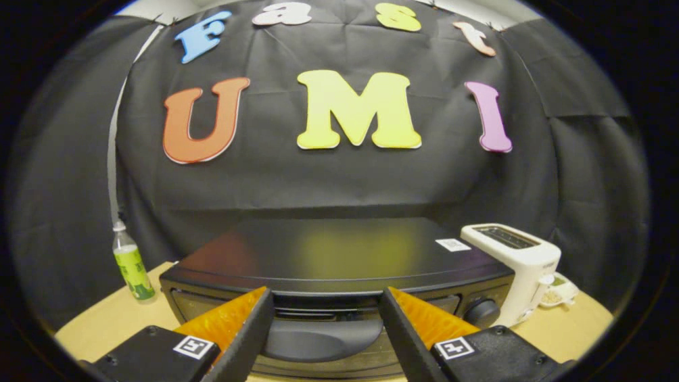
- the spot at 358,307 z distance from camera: 13.4 centimetres
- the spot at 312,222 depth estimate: 34.2 centimetres
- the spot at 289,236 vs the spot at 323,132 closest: The spot at 289,236
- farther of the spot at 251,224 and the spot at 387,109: The spot at 387,109
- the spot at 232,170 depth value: 53.2 centimetres
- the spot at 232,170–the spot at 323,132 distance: 27.0 centimetres
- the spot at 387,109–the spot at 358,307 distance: 60.1 centimetres
